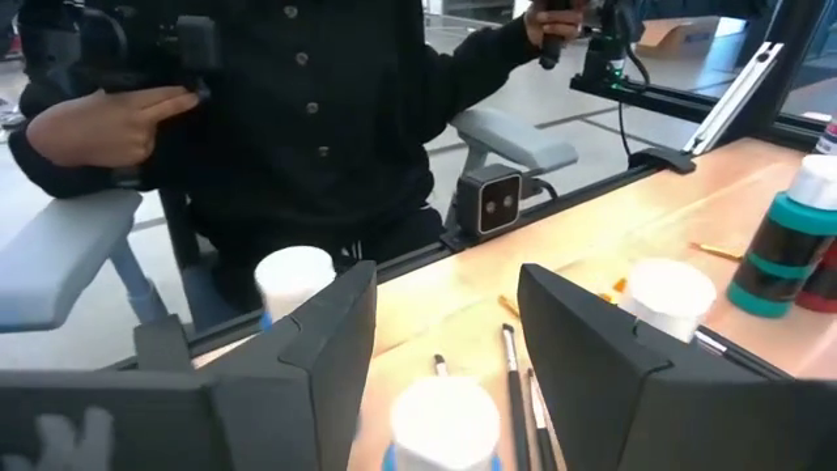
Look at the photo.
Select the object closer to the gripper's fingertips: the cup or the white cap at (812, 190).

The cup

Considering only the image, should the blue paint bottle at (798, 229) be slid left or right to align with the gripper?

Left

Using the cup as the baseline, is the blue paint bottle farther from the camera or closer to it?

Farther

